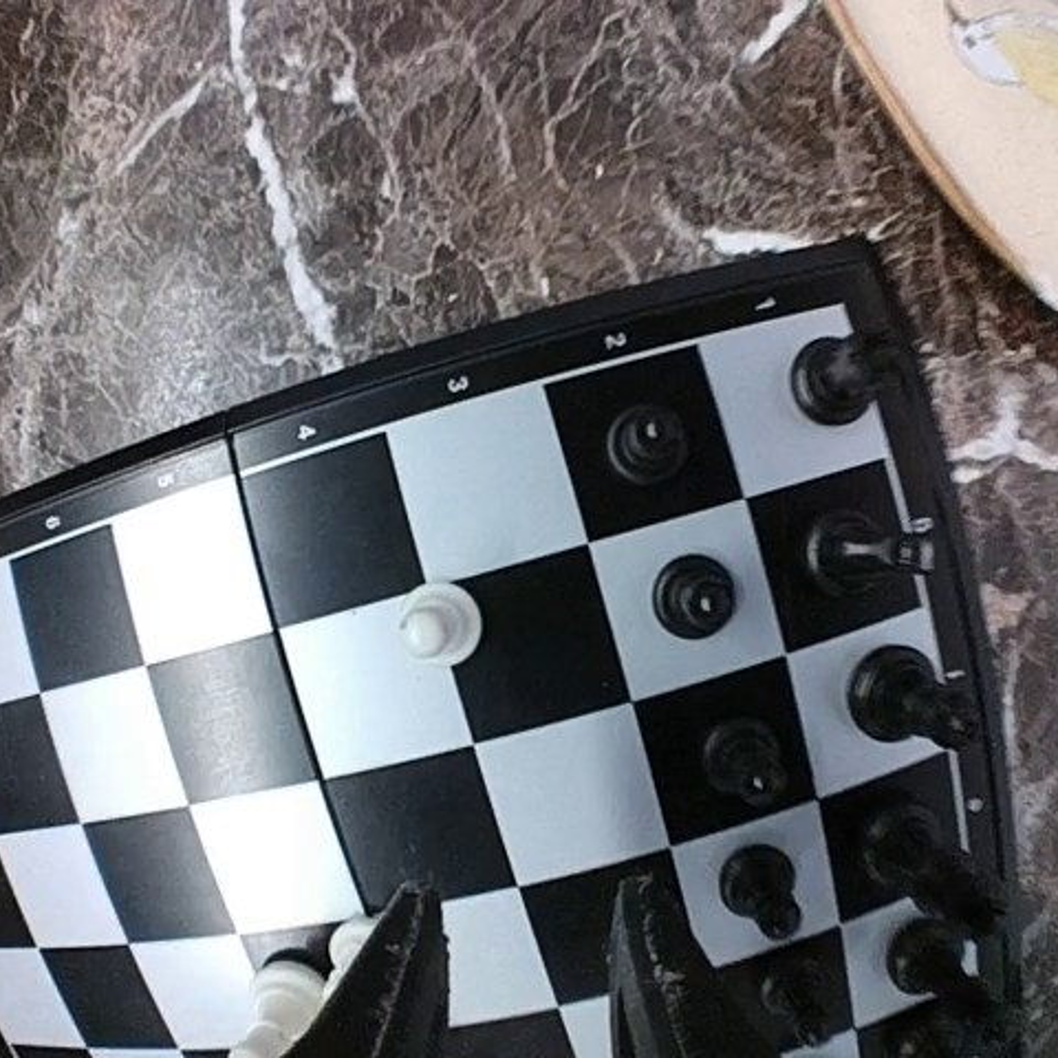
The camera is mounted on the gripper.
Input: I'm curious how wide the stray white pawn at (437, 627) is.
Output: 0.6 inches
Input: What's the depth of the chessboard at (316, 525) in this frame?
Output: 5.7 inches
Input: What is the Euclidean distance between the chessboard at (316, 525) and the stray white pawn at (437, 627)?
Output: 1.2 inches
